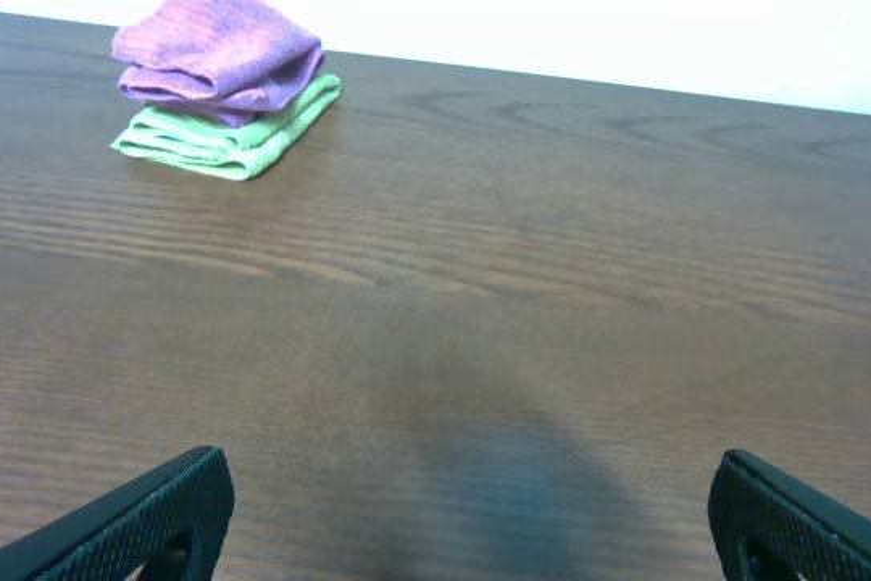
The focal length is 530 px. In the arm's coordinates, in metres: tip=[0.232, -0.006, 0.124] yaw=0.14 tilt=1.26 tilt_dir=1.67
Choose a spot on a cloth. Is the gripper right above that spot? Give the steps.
Cloth: at (189, 142)
Going straight down, the gripper lands: below the image
Gap right in the image ≈ -0.189 m
Gap up in the image ≈ 0.301 m
Image right, in the arm's axes = (cos(yaw), sin(yaw)) = (cos(0.14), sin(0.14)) = (0.990, 0.140)
Image up, in the arm's axes = (-sin(yaw), cos(yaw)) = (-0.140, 0.990)
Move = gap right × image right + gap up × image up = -0.189 × (0.990, 0.140) + 0.301 × (-0.140, 0.990) = (-0.229, 0.272) m
New position = tip + move = (0.232, -0.006) + (-0.229, 0.272) = (0.003, 0.266) m
Distance to move = √((-0.229)² + 0.272²) = 0.356 m
Lined up (within 0.02 m)? 0.356 ≥ 0.02, so no
